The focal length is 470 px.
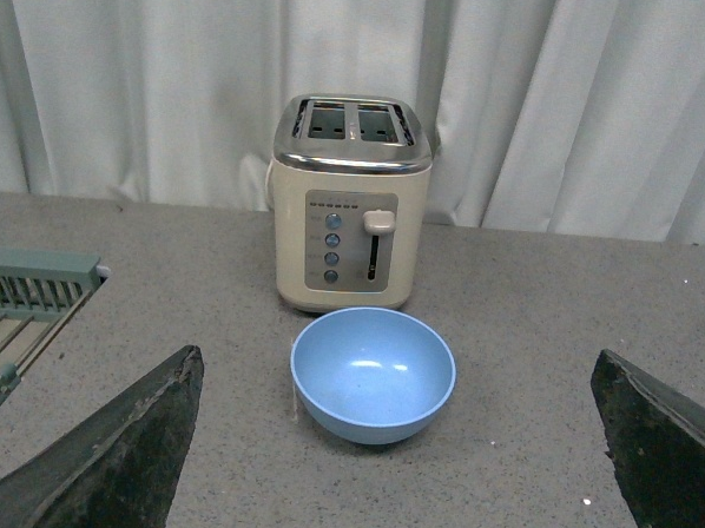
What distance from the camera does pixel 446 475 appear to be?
0.363 m

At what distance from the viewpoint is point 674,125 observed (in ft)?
2.075

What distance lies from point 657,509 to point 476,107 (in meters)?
0.606

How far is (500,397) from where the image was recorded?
0.437 metres

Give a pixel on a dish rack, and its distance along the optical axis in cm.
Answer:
(26,299), 59.0 cm

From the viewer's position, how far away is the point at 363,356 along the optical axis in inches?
17.75

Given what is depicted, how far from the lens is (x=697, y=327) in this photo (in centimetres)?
55.3

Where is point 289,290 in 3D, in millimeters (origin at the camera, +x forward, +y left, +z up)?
(498, 67, -28)

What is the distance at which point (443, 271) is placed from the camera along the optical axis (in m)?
0.619

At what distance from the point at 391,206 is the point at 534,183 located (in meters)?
0.335

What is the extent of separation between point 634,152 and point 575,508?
0.510 metres

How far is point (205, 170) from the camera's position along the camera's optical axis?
0.708 meters

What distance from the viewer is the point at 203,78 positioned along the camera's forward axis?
0.639 m

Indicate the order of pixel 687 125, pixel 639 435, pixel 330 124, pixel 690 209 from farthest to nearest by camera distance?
1. pixel 690 209
2. pixel 687 125
3. pixel 330 124
4. pixel 639 435

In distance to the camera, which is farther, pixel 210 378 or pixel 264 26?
pixel 264 26

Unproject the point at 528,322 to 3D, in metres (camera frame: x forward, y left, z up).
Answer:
(0.540, -0.203, -0.067)

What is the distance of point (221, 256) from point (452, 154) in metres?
0.343

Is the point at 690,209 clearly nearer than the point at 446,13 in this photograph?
No
